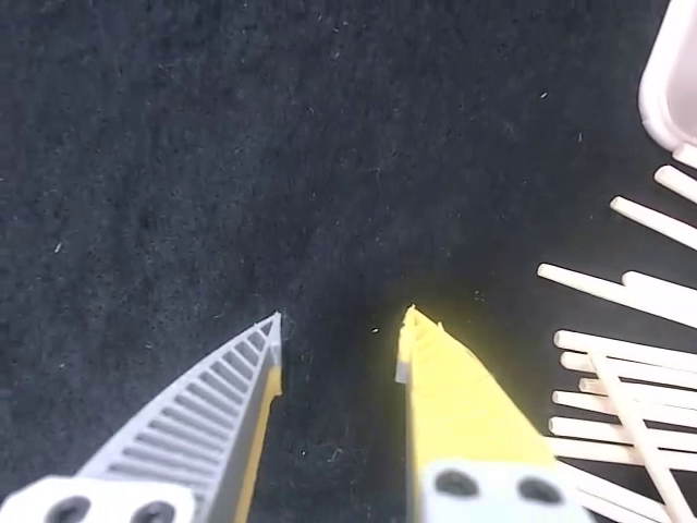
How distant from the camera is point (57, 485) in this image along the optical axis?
71 millimetres

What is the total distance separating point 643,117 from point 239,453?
15.5 centimetres

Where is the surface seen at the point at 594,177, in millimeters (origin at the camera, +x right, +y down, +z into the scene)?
(82, -25, 157)

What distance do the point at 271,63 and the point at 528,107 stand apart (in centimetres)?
8.1

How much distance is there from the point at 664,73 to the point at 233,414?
0.16 meters

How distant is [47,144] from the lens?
5.92 inches

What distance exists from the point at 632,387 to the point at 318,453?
10.3 centimetres

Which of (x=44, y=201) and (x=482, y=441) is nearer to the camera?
(x=482, y=441)

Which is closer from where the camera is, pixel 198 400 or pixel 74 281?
pixel 198 400

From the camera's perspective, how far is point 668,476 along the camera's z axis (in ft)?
0.53

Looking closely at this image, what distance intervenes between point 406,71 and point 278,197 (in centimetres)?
5.6

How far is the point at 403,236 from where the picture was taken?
0.16 meters

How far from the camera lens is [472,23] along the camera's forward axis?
0.504 feet

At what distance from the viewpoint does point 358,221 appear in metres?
0.15

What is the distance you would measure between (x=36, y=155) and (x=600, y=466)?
0.665 ft

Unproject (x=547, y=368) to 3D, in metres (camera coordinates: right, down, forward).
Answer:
(0.068, 0.036, 0.159)

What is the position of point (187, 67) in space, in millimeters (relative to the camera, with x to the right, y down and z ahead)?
(-45, -57, 151)

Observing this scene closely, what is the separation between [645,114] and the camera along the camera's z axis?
0.16m

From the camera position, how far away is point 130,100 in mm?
151

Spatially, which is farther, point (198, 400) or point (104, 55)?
point (104, 55)

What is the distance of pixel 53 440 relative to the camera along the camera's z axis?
0.15 meters
